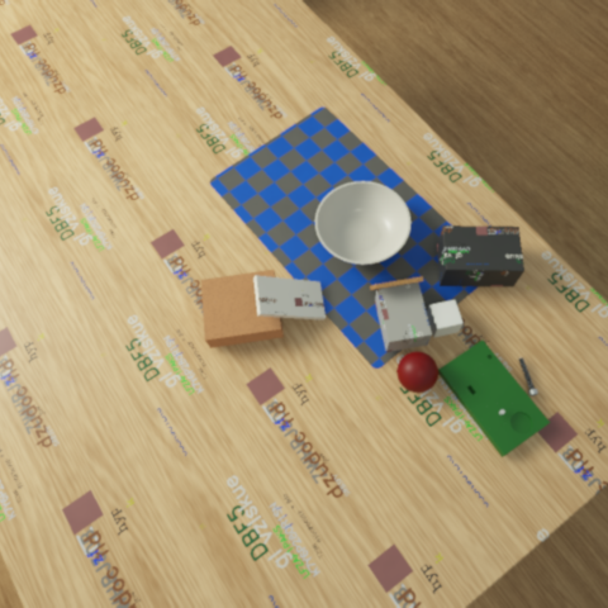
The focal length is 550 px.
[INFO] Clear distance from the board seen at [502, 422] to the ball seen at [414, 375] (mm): 7 mm
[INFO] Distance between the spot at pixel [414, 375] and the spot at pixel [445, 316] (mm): 103 mm
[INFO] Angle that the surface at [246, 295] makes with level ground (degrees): 0°
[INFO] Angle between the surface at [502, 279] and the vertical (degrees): 0°
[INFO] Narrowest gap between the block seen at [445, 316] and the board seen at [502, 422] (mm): 30 mm
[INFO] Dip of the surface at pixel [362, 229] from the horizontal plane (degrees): 0°
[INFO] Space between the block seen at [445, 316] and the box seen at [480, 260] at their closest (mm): 38 mm
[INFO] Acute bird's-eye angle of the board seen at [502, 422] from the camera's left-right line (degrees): 58°
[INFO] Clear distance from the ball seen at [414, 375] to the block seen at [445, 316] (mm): 38 mm
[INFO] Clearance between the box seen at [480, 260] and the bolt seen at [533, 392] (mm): 112 mm
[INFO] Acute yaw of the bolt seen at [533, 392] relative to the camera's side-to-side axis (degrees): 79°
